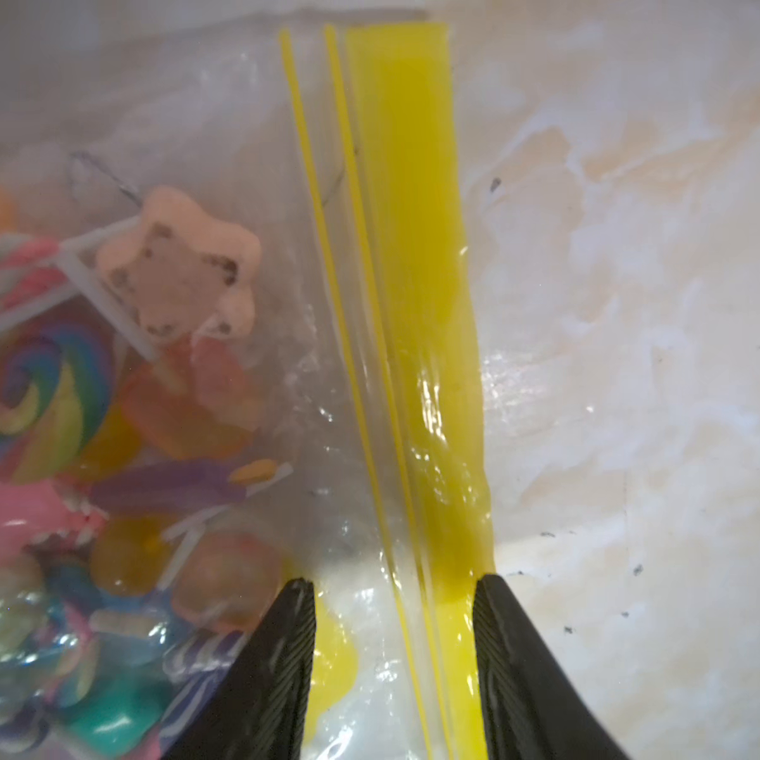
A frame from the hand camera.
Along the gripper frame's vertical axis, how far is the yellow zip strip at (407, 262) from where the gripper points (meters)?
up: 0.07
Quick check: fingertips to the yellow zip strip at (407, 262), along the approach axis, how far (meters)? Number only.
0.02
